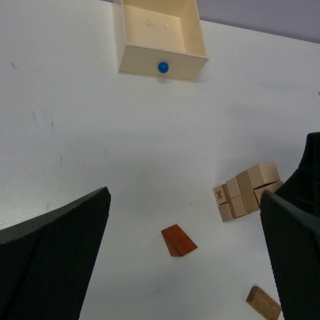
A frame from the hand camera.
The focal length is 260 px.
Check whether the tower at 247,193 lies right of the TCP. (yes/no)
Yes
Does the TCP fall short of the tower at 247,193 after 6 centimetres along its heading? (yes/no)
Yes
